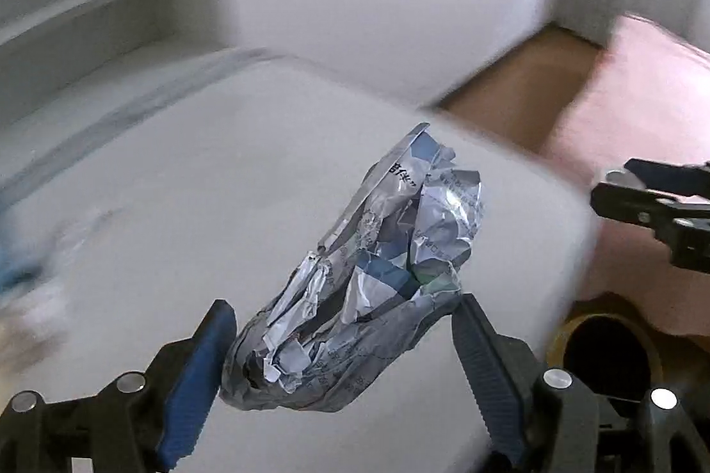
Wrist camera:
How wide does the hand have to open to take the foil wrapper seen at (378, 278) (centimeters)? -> 4.4
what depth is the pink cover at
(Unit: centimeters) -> 87.7
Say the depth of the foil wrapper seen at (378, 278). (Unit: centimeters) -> 11.3
